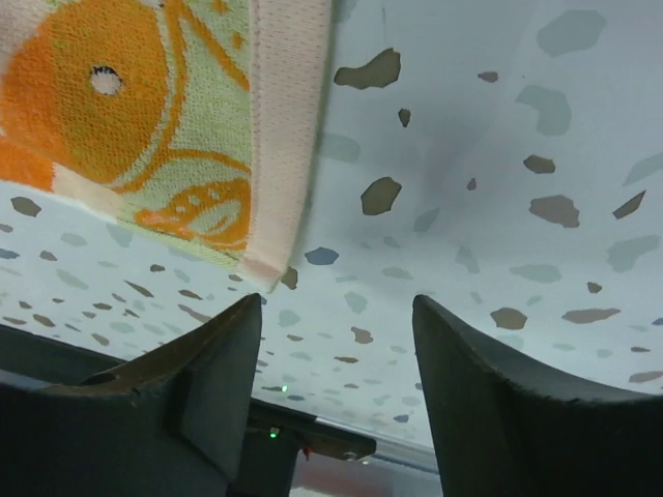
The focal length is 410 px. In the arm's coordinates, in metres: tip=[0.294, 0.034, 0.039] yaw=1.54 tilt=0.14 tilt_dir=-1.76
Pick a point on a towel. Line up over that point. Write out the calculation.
Towel: at (162, 113)
Going straight down, the gripper lands at: (347, 239)
Offset right in the image: about -0.059 m
Offset up in the image: about 0.057 m
Image right, in the arm's axes = (cos(yaw), sin(yaw)) = (cos(1.54), sin(1.54)) = (0.031, 1.000)
Image up, in the arm's axes = (-sin(yaw), cos(yaw)) = (-1.000, 0.031)
Move = offset right * image right + offset up * image up = -0.059 * (0.031, 1.000) + 0.057 * (-1.000, 0.031) = (-0.059, -0.057) m
Goal = tip + move = (0.294, 0.034) + (-0.059, -0.057) = (0.235, -0.023) m
Distance to move = sqrt((-0.059)^2 + (-0.057)^2) = 0.082 m
Already lined up (within 0.02 m)? 0.082 >= 0.02, so no
